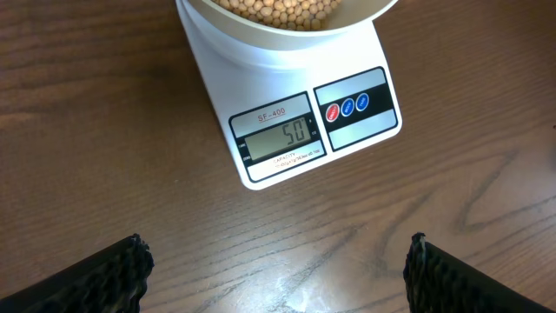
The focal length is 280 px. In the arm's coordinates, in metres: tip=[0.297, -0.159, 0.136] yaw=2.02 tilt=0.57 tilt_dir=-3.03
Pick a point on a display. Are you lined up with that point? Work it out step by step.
Display: at (284, 136)
Going straight down, the gripper lands at: (243, 210)
Error right in the image ≈ 0.030 m
Error up in the image ≈ 0.061 m
Image right, in the arm's axes = (cos(yaw), sin(yaw)) = (cos(2.02), sin(2.02)) = (-0.434, 0.901)
Image up, in the arm's axes = (-sin(yaw), cos(yaw)) = (-0.901, -0.434)
Move = error right * image right + error up * image up = 0.030 * (-0.434, 0.901) + 0.061 * (-0.901, -0.434) = (-0.068, 0.001) m
Target = tip + move = (0.297, -0.159) + (-0.068, 0.001) = (0.229, -0.158) m
Length of the move = sqrt((-0.068)^2 + 0.001^2) = 0.068 m
Lined up (within 0.02 m)? 0.068 >= 0.02, so no
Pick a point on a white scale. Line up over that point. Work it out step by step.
White scale: at (306, 101)
Going straight down, the gripper lands at: (243, 210)
Error right in the image ≈ 0.047 m
Error up in the image ≈ 0.090 m
Image right, in the arm's axes = (cos(yaw), sin(yaw)) = (cos(2.02), sin(2.02)) = (-0.434, 0.901)
Image up, in the arm's axes = (-sin(yaw), cos(yaw)) = (-0.901, -0.434)
Move = error right * image right + error up * image up = 0.047 * (-0.434, 0.901) + 0.090 * (-0.901, -0.434) = (-0.101, 0.003) m
Target = tip + move = (0.297, -0.159) + (-0.101, 0.003) = (0.196, -0.156) m
Length of the move = sqrt((-0.101)^2 + 0.003^2) = 0.101 m
Lined up before moving (within 0.02 m)? 0.101 >= 0.02, so no
